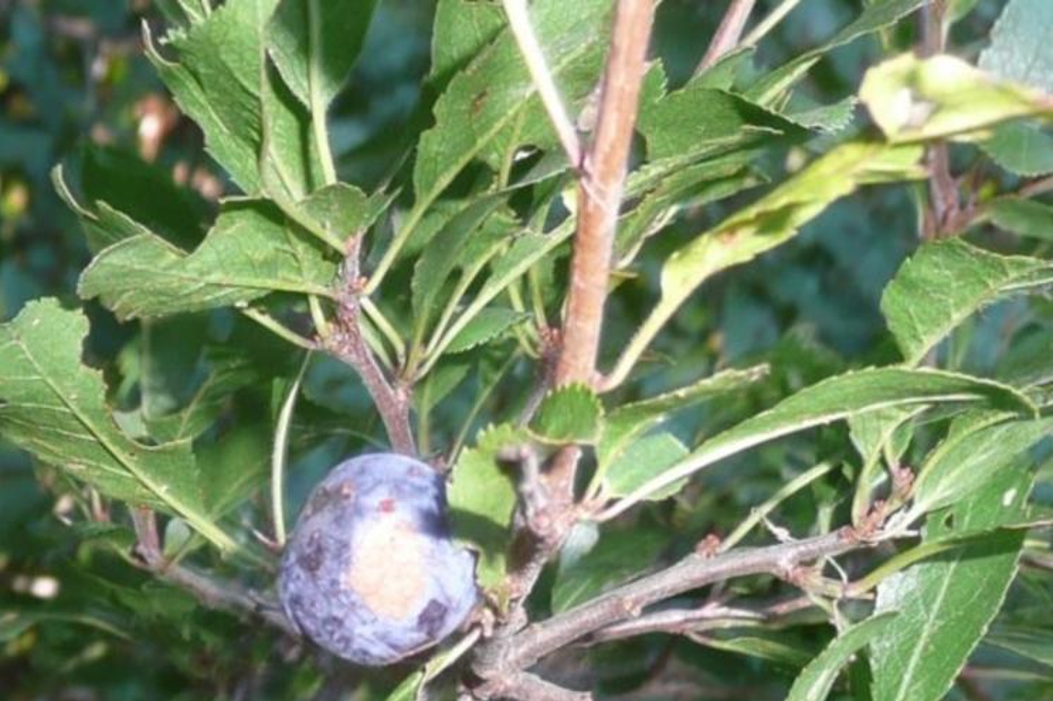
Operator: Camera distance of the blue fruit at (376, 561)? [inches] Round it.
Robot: 7 in.
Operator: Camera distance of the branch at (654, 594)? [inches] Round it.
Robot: 7 in.
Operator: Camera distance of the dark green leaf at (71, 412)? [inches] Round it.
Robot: 7 in.
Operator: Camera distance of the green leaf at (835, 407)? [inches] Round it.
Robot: 6 in.
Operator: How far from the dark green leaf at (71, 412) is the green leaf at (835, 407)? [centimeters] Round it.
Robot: 6 cm.
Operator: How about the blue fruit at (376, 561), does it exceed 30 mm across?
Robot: Nope.
